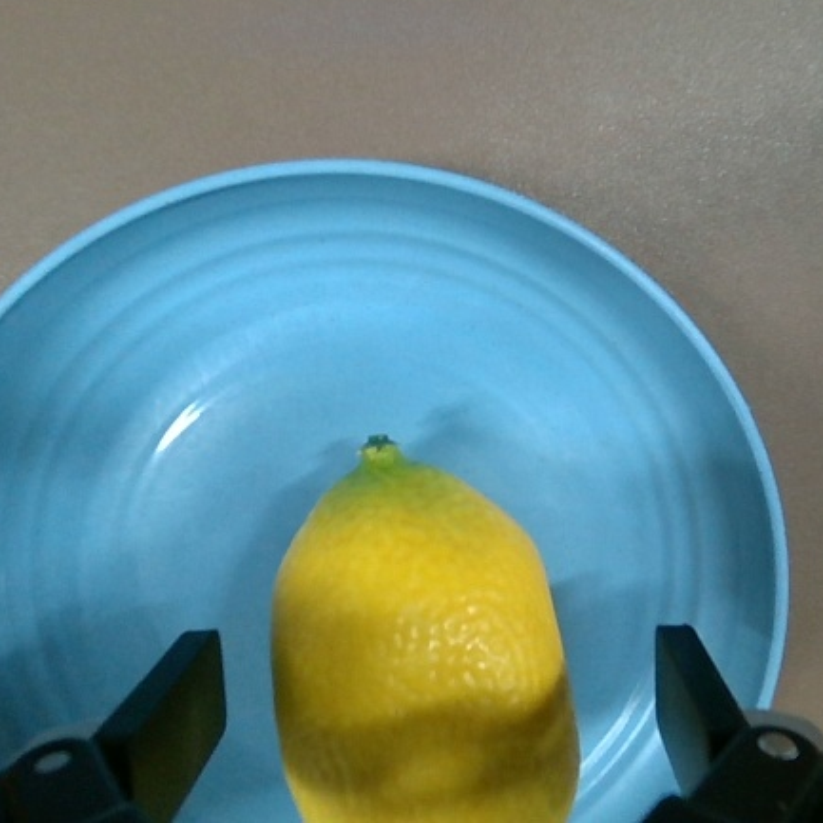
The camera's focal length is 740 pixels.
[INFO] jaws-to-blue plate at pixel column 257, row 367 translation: left by 41 millimeters, then up by 60 millimeters, then forward by 8 millimeters
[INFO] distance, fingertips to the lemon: 42 millimeters
